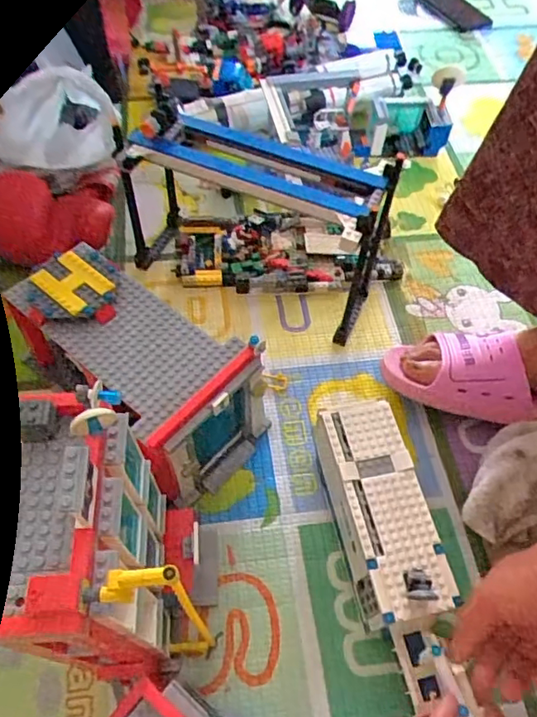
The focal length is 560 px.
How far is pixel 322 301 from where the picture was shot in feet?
2.21

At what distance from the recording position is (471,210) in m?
0.54

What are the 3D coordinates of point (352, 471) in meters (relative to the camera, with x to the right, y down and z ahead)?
(0.071, 0.096, 0.470)

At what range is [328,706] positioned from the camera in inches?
17.50

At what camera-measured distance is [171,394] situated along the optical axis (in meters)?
0.47

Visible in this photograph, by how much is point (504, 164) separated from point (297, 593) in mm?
417

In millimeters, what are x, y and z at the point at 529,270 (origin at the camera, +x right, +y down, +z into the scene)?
(241, -81, 514)

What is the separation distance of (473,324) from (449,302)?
1.57 inches

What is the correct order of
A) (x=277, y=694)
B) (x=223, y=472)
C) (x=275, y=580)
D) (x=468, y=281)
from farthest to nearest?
(x=468, y=281) → (x=223, y=472) → (x=275, y=580) → (x=277, y=694)

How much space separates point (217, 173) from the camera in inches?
21.67

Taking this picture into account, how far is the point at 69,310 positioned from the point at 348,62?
1.900 ft

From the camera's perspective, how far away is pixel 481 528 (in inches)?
19.14

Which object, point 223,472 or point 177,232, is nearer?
point 223,472

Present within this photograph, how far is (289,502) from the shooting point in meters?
0.54

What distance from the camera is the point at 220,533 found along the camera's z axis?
0.52 metres

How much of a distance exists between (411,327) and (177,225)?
1.075 feet

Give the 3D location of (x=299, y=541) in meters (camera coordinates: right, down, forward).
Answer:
(0.029, 0.170, 0.517)

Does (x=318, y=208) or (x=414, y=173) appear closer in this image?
(x=318, y=208)

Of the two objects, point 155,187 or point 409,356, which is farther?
point 155,187

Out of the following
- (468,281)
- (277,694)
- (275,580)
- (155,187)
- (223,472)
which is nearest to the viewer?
(277,694)

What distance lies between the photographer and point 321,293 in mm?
677

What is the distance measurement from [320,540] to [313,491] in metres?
0.05

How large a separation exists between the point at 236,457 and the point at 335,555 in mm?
134
